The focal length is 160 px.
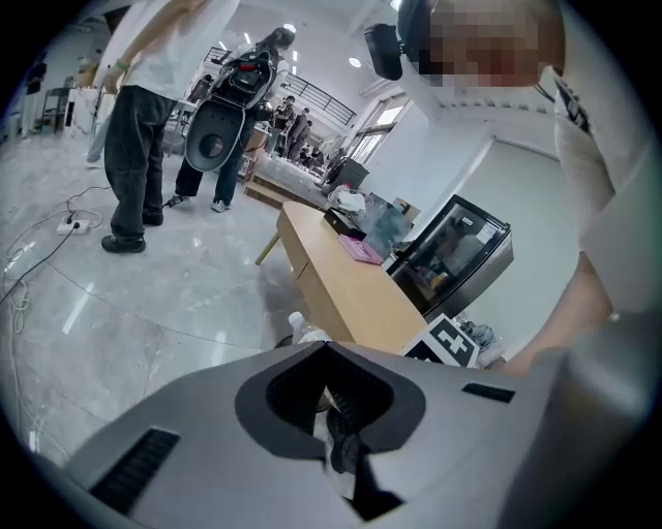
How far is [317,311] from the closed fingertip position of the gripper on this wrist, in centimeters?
36.4

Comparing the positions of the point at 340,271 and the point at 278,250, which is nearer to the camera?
the point at 340,271

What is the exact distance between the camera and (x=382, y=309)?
1.627 ft

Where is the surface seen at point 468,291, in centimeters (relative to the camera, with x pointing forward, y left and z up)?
(121.8, -135.5, -27.9)

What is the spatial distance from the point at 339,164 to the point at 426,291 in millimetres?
2797

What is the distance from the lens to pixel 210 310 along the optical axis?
59.0 cm

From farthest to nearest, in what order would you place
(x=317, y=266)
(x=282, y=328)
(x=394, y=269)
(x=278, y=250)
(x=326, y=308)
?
(x=278, y=250), (x=394, y=269), (x=282, y=328), (x=317, y=266), (x=326, y=308)

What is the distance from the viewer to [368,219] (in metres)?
1.842

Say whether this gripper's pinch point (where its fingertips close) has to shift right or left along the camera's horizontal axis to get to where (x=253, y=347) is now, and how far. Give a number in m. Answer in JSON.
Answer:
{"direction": "left", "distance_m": 0.332}

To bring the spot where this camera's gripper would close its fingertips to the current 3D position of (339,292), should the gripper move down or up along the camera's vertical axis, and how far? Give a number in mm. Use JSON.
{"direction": "down", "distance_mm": 30}

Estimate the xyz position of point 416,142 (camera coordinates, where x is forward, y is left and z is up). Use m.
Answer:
(2.179, -1.572, 2.192)

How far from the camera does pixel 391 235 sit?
186.4 centimetres

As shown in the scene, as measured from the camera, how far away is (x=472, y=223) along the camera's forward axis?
2.144 ft

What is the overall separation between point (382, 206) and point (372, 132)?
4.639 m

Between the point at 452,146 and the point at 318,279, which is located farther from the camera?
the point at 452,146

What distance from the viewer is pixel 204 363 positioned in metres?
0.428

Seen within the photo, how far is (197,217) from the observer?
945mm

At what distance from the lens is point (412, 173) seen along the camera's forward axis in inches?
84.02

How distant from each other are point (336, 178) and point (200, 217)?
238.1 centimetres

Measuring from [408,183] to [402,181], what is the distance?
142 millimetres

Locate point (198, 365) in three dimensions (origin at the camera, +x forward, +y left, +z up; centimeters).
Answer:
(40.8, 47.6, -37.2)

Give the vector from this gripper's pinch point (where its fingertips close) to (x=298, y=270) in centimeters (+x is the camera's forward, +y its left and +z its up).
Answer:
(45.5, 12.0, 2.8)

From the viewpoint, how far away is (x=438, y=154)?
1750 millimetres

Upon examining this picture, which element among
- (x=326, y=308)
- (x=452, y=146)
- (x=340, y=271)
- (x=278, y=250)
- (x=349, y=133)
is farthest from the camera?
(x=349, y=133)

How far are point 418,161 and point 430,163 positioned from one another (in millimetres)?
287

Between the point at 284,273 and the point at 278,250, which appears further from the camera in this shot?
the point at 278,250

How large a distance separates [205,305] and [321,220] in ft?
2.389
